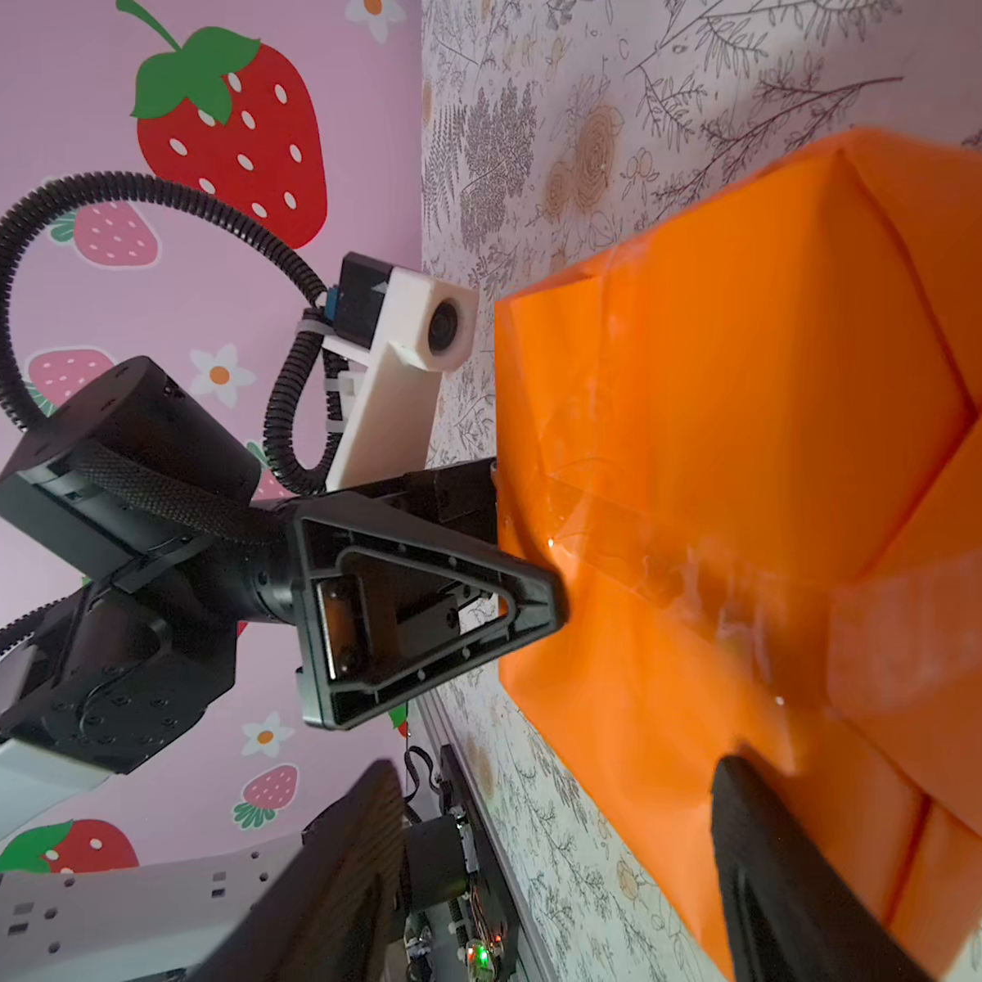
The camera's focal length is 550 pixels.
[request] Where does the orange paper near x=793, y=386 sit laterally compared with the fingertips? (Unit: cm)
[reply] 3.4 cm right
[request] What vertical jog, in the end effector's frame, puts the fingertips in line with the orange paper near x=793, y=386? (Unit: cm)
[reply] 6.3 cm up
